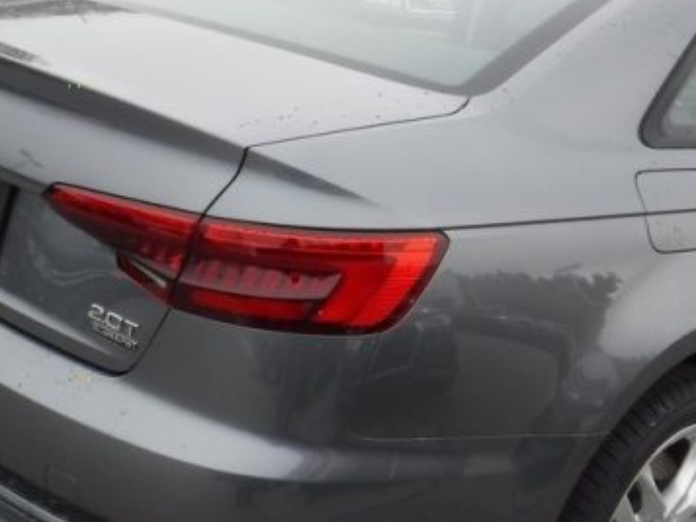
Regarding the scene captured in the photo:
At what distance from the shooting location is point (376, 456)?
2160 millimetres

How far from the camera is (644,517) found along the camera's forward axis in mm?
2693

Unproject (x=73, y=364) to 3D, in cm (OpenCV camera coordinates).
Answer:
(-46, 17, 231)

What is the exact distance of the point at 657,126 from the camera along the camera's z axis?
2619 mm

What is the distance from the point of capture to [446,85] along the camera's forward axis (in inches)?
101

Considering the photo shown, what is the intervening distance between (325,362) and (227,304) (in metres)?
0.18

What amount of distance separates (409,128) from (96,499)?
81 centimetres

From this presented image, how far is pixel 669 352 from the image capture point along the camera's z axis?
247 centimetres

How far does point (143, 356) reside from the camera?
2215 mm

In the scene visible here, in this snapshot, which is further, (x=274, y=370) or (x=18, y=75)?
(x=18, y=75)

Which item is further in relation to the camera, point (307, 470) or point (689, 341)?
point (689, 341)

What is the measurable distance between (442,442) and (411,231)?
0.36 metres

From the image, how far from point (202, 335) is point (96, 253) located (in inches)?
10.4

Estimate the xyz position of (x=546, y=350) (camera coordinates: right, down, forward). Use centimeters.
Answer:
(34, 15, 229)

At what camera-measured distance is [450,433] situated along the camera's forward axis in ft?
7.27

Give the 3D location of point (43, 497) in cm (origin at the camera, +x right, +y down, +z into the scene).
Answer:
(-52, 41, 236)

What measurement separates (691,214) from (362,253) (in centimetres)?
80

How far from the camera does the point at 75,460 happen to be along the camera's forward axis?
2.25 metres

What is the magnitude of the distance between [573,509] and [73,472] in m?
0.90

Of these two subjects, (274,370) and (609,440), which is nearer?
(274,370)

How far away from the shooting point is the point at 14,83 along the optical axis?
2.51 metres
